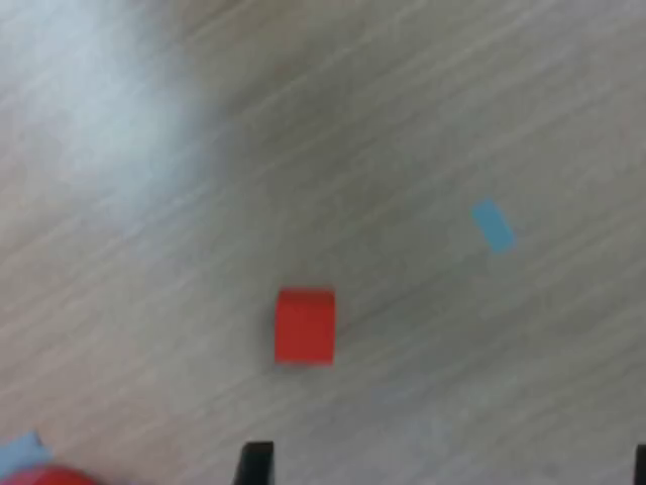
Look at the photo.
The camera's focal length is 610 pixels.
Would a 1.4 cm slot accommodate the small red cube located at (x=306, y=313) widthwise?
no

